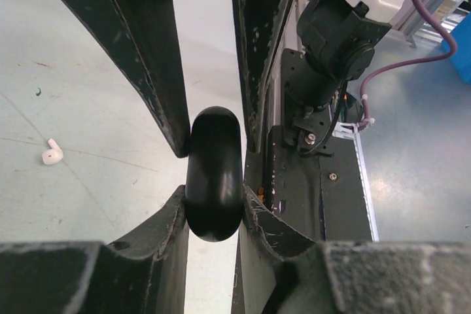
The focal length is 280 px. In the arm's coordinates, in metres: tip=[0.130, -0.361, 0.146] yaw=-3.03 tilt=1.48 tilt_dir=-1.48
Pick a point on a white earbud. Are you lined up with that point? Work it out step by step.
White earbud: at (53, 155)
Spot straight below the gripper: (217, 190)
Error right in the picture ≈ -0.141 m
Error up in the picture ≈ 0.090 m
Picture right, in the arm's axes = (cos(yaw), sin(yaw)) = (cos(-3.03), sin(-3.03)) = (-0.994, -0.111)
Picture up, in the arm's axes = (-sin(yaw), cos(yaw)) = (0.111, -0.994)
Move = error right · picture right + error up · picture up = -0.141 · (-0.994, -0.111) + 0.090 · (0.111, -0.994) = (0.150, -0.074) m
New position = tip + move = (0.130, -0.361) + (0.150, -0.074) = (0.280, -0.435) m
Distance to move = √(0.150² + (-0.074)²) = 0.167 m
Lined up (within 0.02 m)? 0.167 ≥ 0.02, so no
